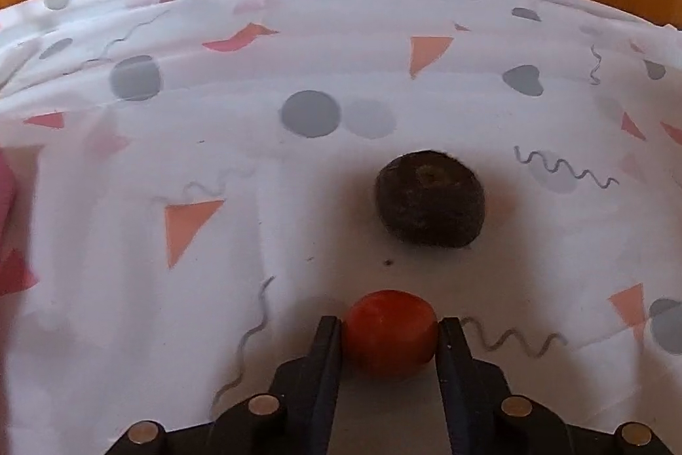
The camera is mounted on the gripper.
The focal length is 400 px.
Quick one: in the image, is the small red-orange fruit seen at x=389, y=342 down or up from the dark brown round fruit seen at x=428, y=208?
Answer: Down
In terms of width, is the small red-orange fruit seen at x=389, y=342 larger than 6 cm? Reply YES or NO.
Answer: NO
